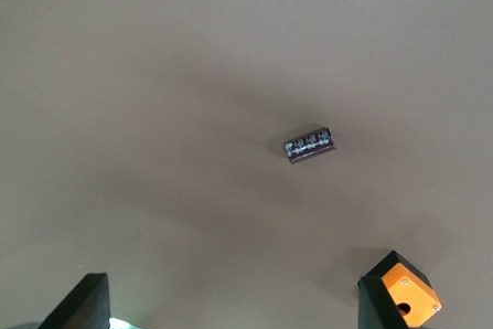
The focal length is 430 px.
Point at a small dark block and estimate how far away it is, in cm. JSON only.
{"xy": [315, 141], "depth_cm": 54.8}
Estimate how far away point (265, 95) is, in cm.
55.8
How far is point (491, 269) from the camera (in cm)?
60.9
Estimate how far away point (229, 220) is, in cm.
61.1
